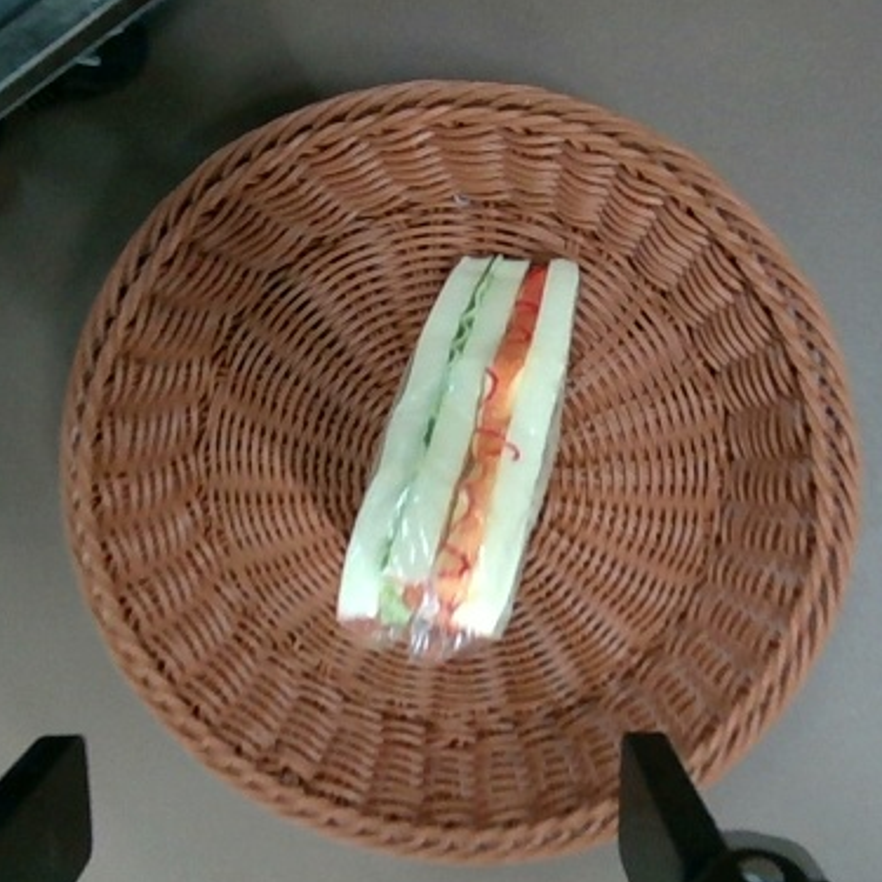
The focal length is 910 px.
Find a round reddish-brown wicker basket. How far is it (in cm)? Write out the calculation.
Location: (262, 311)
Opposite edges: (64, 471), (857, 471)
Size in the image = 857 - 64 = 793 px
Actual size ≈ 29.1 cm
Depth = focal length · actual size / size in the image = 910 · 29.1 / 793 = 33.4 cm
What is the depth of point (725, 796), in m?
0.41
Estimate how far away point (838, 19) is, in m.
0.34
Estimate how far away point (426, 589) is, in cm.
26.3
